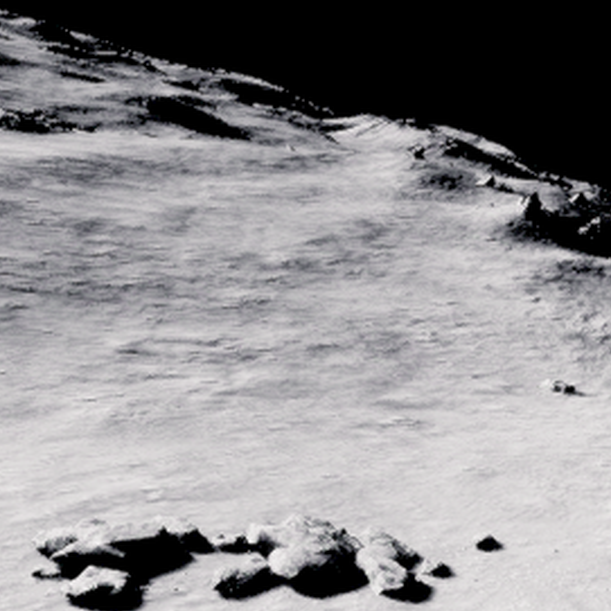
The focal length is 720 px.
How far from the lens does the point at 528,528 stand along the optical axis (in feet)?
50.7

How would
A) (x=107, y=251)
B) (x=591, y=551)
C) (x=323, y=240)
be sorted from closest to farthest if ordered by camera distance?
1. (x=591, y=551)
2. (x=107, y=251)
3. (x=323, y=240)

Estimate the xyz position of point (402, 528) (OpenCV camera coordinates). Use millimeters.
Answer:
(2154, 4866, 15188)

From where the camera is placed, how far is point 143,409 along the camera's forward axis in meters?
24.9

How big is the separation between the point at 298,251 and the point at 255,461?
4170 centimetres

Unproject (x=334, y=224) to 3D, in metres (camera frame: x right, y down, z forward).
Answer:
(3.43, -8.09, 75.03)

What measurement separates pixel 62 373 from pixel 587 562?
67.5ft

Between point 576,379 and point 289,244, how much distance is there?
31.5 m

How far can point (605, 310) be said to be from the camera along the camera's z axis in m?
54.3

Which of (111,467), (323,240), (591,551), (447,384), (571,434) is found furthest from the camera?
(323,240)

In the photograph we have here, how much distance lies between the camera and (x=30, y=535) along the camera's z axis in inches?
553

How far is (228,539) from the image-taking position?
13645 mm

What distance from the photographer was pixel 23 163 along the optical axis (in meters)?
77.6

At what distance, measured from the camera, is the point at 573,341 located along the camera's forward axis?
44.4m

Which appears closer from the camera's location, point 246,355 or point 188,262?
point 246,355

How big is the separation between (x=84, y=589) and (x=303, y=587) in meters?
3.48

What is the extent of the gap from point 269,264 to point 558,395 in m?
26.9

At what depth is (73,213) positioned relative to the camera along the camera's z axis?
5943cm

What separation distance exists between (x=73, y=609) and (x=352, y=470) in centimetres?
981

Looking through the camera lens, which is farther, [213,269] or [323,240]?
[323,240]

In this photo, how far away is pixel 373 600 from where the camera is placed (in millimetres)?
11593

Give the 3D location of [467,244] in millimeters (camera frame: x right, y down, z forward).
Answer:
(17515, -6197, 75491)

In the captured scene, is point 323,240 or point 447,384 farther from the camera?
point 323,240
